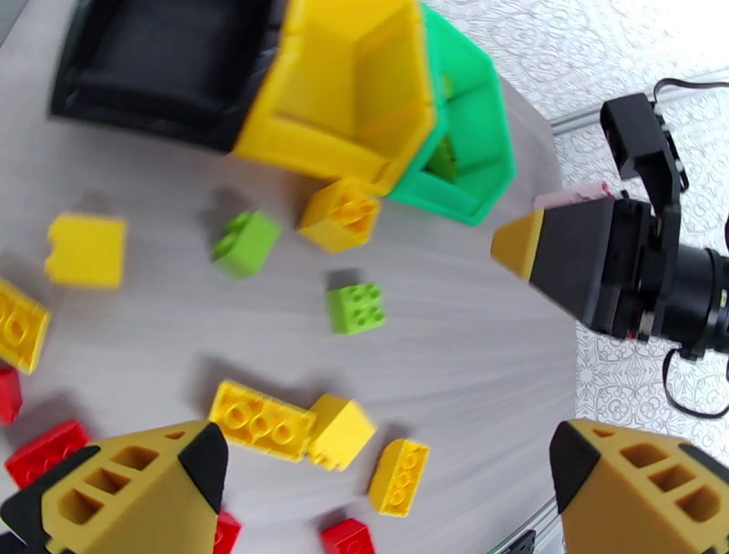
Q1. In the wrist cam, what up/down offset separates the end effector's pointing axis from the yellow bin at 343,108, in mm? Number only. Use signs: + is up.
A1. 67

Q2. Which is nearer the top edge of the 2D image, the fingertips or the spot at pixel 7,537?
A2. the fingertips

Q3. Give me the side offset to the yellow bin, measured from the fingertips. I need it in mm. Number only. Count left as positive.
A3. 28

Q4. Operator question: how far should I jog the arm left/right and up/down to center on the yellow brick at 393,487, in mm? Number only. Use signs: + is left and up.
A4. (-11, -186)

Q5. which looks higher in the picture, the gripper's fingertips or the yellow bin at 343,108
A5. the yellow bin at 343,108

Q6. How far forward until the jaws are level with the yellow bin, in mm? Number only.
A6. 266

